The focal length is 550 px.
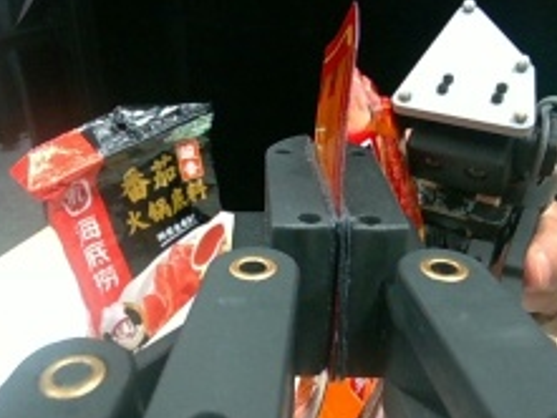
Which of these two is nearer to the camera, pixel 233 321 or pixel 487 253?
pixel 233 321

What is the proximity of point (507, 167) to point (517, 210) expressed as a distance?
24mm

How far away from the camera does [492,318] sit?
0.218 ft

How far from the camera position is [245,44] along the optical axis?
124.7 cm

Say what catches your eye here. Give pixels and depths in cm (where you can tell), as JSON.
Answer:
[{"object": "pouch", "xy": [137, 210], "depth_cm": 40.6}, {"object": "bag", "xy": [338, 96]}]

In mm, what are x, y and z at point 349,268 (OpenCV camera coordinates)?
(11, 10, 88)

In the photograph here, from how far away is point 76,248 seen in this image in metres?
0.374

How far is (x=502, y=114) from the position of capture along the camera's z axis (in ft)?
0.706

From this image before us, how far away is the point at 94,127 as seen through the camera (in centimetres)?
37.0

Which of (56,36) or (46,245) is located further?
(56,36)

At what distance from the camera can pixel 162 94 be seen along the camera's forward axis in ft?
4.671

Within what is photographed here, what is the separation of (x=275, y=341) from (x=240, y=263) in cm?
1.9

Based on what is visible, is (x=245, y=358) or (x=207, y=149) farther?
(x=207, y=149)

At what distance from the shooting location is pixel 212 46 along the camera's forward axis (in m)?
1.291

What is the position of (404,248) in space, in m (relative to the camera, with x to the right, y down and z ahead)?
(0.020, 0.006, 0.087)

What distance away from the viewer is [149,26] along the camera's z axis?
1359mm

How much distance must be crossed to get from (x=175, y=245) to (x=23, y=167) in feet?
0.429
